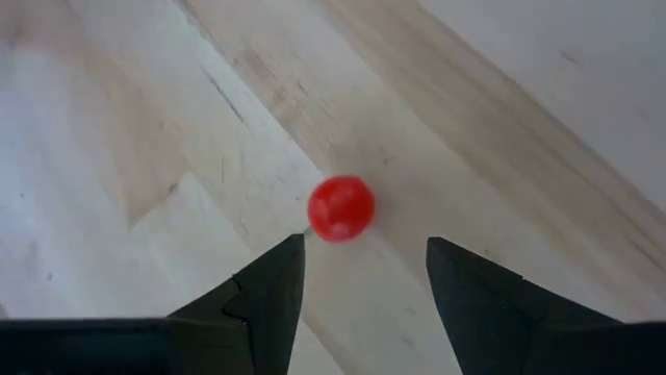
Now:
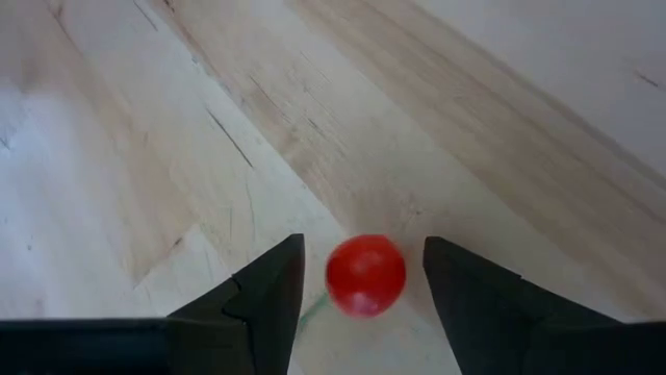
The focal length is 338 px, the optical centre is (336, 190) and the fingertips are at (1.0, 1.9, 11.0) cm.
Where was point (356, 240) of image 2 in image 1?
[333, 180]
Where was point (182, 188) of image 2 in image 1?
[176, 138]
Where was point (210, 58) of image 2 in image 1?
[205, 23]
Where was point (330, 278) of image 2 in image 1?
[311, 212]
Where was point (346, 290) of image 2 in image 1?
[324, 221]
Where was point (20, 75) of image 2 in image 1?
[10, 32]
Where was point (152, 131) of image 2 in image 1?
[147, 87]
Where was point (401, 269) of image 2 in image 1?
[370, 203]
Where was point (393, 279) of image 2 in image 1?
[364, 209]
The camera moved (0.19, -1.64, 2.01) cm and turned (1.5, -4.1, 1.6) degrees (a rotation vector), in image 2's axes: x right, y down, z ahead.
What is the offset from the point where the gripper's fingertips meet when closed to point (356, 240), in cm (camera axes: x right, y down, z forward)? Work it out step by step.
In image 1: (333, 180)
Lens distortion: small
Corrected for the turn = (333, 180) rotated by (-1.5, 4.1, -1.6) degrees = (357, 189)
Shift in y = 189 - 240 = -51 px
Pixels from centre = 189 - 190 = -1 px
Depth = (focal length * move down - pixels from centre * move ahead) / shift = (338 * (-1.64) - (-1) * 2.01) / (-51) = (-554.32 - (-2.01)) / (-51) = -552.31 / (-51) = 10.8 cm
Right of the camera = (x - centre x) * depth / focal length = (356 - 336) * 10.8 / 338 = 0.6 cm
Down from the camera = (y - centre y) * depth / focal length = (240 - 190) * 10.8 / 338 = 1.6 cm
From the fingertips = (right, down, depth) - fingertips = (0.6, 1.6, 10.8) - (1.0, 1.9, 11.0) = (-0.4, -0.3, -0.2) cm
Would closing now pinch that exact spot? yes
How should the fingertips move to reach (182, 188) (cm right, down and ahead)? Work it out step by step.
In image 1: (176, 138)
Lens distortion: small
Corrected for the turn = (176, 138) rotated by (-1.5, 4.1, -1.6) degrees = (204, 152)
Shift in y = 152 - 188 = -36 px
Pixels from centre = 152 - 190 = -38 px
Depth = (focal length * move down - pixels from centre * move ahead) / shift = (338 * (-1.64) - (-38) * 2.01) / (-36) = (-554.32 - (-76.38)) / (-36) = -477.94 / (-36) = 13.3 cm
Right of the camera = (x - centre x) * depth / focal length = (182 - 336) * 13.3 / 338 = -6.1 cm
Down from the camera = (y - centre y) * depth / focal length = (188 - 190) * 13.3 / 338 = -0.1 cm
From the fingertips = (right, down, depth) - fingertips = (-6.1, -0.1, 13.3) - (1.0, 1.9, 11.0) = (-7.1, -2.0, 2.3) cm
Would closing now pinch that exact spot? no
